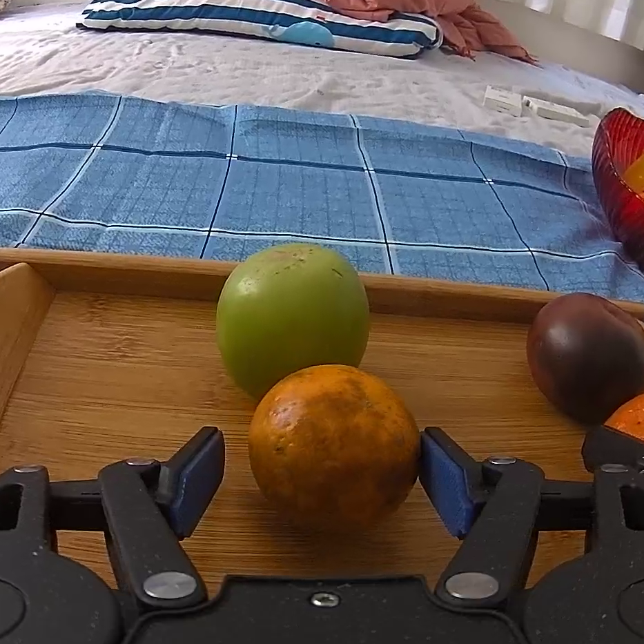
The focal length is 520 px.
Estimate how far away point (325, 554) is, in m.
0.157
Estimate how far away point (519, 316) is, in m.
0.267
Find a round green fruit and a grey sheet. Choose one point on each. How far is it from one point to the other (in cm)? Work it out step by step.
Round green fruit: pixel (293, 315), depth ≈ 17.8 cm
Grey sheet: pixel (119, 62), depth ≈ 64.6 cm
Difference in the image plane ≈ 46.5 cm
Depth difference = 64.6 - 17.8 = 46.8 cm
Distance = √(difference in the image plane² + depth difference²) = √(46.5² + 46.8²) = 66.0 cm
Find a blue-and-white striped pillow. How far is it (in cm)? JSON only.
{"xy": [257, 12], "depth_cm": 83.3}
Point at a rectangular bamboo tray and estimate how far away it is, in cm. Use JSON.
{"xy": [3, 352], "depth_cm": 18.6}
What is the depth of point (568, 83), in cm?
105.3
